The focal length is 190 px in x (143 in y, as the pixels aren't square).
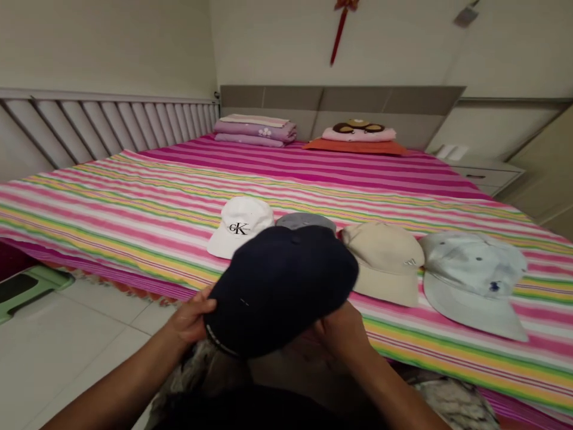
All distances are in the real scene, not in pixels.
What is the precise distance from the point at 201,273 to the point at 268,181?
2.098 feet

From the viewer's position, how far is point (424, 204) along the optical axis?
85.1 centimetres

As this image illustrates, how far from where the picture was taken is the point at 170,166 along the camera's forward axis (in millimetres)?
973

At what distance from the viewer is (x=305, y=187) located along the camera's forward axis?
35.19 inches

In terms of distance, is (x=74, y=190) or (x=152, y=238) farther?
(x=74, y=190)

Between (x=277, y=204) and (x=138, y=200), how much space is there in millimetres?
528

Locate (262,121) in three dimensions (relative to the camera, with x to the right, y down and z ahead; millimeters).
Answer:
(-200, -1018, 1538)

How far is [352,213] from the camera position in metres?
0.707

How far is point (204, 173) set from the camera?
91.1cm

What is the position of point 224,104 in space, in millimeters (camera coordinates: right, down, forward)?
(-639, -1506, 1869)

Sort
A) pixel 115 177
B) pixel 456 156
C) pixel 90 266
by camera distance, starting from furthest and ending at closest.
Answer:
pixel 456 156 > pixel 115 177 > pixel 90 266

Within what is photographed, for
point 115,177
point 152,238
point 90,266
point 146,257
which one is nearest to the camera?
point 146,257

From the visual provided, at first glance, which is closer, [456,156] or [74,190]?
[74,190]

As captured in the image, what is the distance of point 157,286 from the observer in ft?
1.784

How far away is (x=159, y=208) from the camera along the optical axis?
0.608 metres

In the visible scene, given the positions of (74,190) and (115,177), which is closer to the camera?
(74,190)

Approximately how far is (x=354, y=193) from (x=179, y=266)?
780mm

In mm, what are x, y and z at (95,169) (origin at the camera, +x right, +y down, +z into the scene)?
(-953, -306, 796)

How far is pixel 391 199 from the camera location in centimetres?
85.8

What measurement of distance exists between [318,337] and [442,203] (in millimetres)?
899

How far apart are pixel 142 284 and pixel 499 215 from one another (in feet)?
4.422

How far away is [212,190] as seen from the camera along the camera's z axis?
0.763m

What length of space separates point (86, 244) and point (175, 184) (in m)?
0.446
